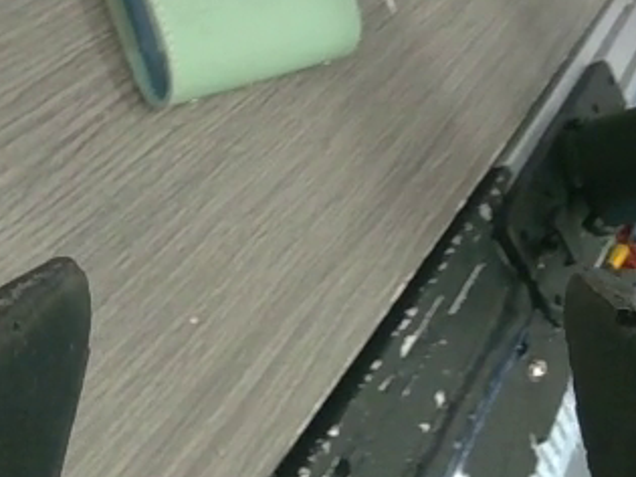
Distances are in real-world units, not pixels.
[request] Please give distance of the spot at (196, 385) from the spot at (431, 128).
[reply] Roughly 18.3 cm.
[request] What is the depth value of the spot at (572, 205)?
[reply] Roughly 47.1 cm.
[request] what's the real distance the spot at (435, 330) to the spot at (338, 108)
[reply] Roughly 10.4 cm.
[request] Estimate the camera's range to the spot at (63, 441).
[reply] Roughly 13.8 cm.
[request] At what distance from the camera does the spot at (431, 128) appear?
[reply] Roughly 40.5 cm.
[request] I'd like the distance from the camera to the spot at (338, 108).
[reply] Roughly 35.7 cm.
[request] Distance of the spot at (572, 205) relative to the spot at (63, 441)?
[reply] Roughly 38.1 cm.
[request] Do you think the spot at (435, 330) or the spot at (313, 368) is closer to the camera?
[reply] The spot at (313, 368).
